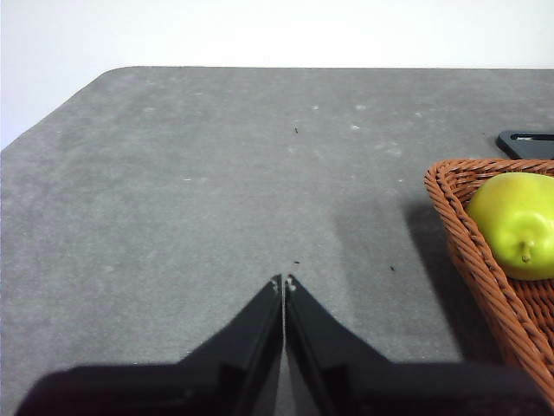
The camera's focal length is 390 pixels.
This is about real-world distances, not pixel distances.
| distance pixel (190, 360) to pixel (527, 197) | 23.3 cm. |
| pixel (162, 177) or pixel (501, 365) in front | Pixel (501, 365). |
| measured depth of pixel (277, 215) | 35.7 cm. |
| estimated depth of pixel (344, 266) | 30.3 cm. |
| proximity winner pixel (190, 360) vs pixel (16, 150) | Pixel (190, 360). |
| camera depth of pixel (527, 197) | 23.7 cm. |
